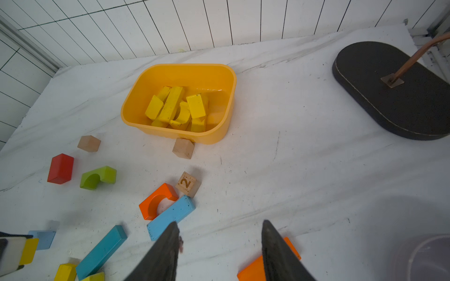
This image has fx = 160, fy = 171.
[request] you're the gripper. is the orange arch block at (164, 191) less than 320 millimeters from your fingertips?
[reply] Yep.
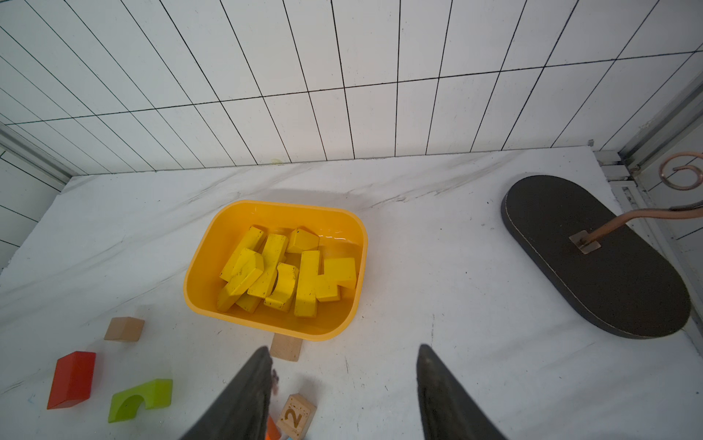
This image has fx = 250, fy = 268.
[request] you're the gripper. is the numbered wooden cube at (298, 410) less than 410 millimeters from your fingertips?
[reply] Yep.
